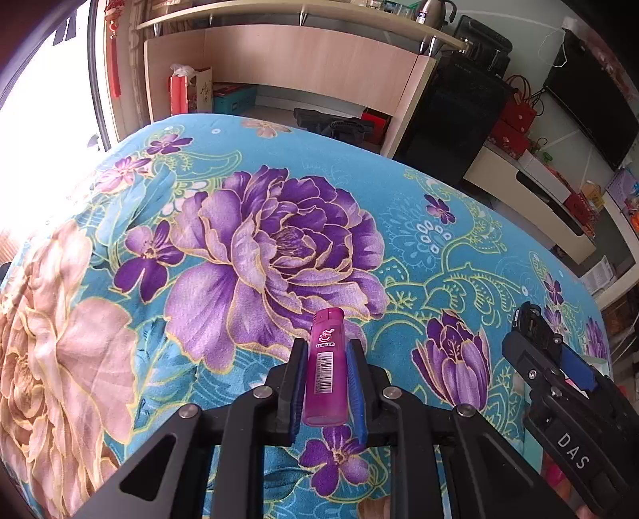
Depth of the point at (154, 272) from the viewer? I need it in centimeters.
Roughly 15.7 centimeters.
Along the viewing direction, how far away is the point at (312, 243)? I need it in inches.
Depth: 8.0 inches.
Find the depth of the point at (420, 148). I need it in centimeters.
It's about 99.0 centimeters away.
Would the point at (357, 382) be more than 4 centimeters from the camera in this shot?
yes
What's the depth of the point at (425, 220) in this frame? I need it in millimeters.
The depth is 250 millimeters.
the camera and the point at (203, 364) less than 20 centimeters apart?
yes
